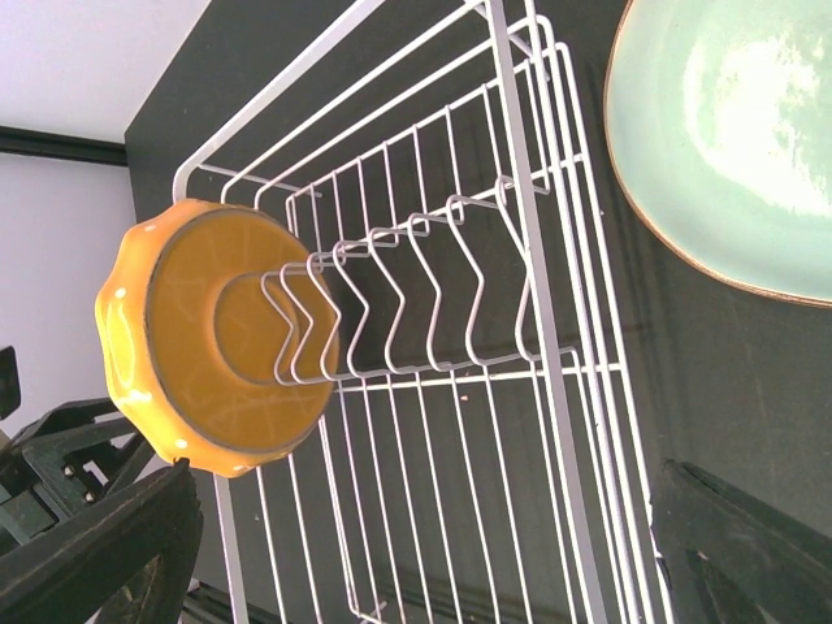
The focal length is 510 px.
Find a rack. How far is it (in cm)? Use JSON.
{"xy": [423, 259], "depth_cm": 37.2}
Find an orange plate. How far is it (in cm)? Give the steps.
Pixel: (191, 332)
Opposite edges: (185, 200), (236, 475)
Apparent size = √((236 − 185)² + (475 − 200)²) = 280 px
Real size ≈ 18.0 cm
Depth = focal length × real size ÷ apparent size = 510 × 18.0 ÷ 280 = 32.8 cm
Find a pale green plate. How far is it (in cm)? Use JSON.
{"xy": [718, 113], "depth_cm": 22.9}
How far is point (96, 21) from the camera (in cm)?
57.8
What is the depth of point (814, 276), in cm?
20.4
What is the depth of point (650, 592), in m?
0.276
